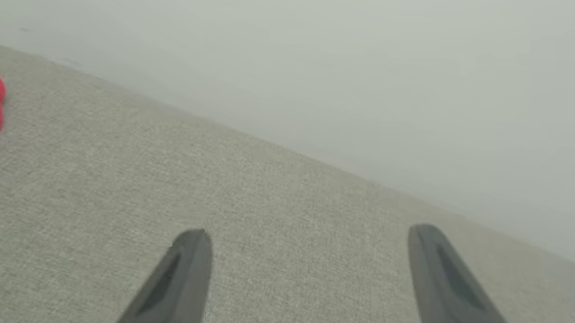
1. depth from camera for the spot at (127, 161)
36.4 centimetres.
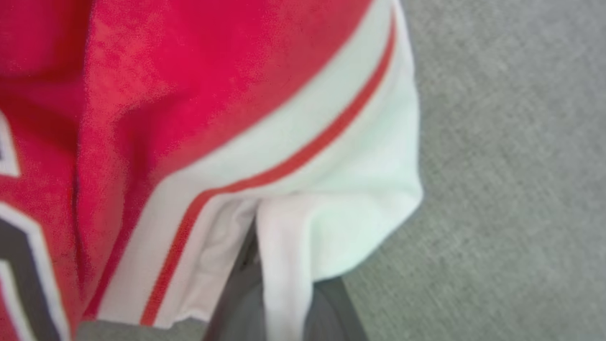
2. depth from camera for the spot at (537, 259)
11.0 centimetres.
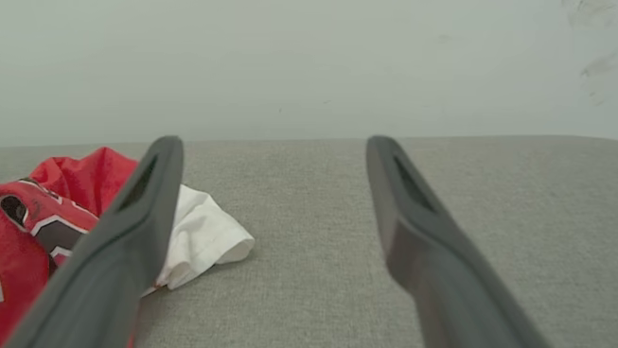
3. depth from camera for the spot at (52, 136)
72.6 centimetres.
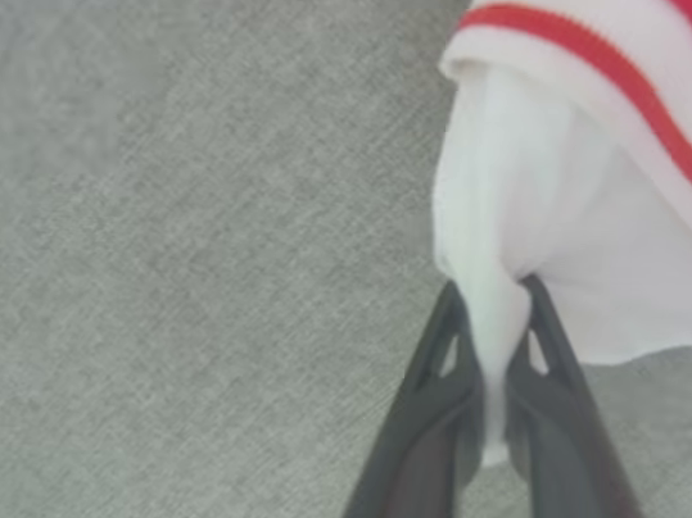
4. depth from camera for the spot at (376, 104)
14.2 centimetres.
